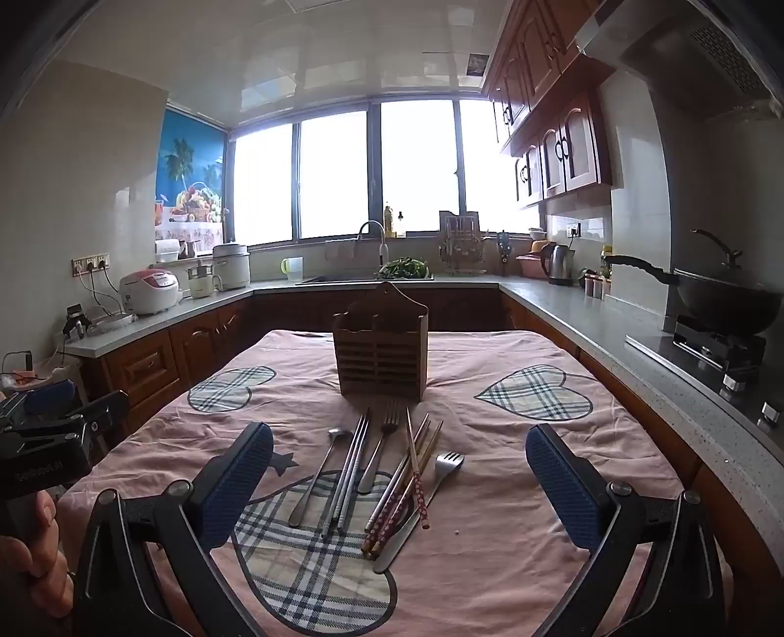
**Question:** Would turning the camera right swing it away from or toward the kettle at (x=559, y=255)?
1: away from
2: toward
**Answer:** 2

**Question:** Which direction, left or right, would you tug the kettle to get it farther from the middle of the image?
1: right
2: left
**Answer:** 1

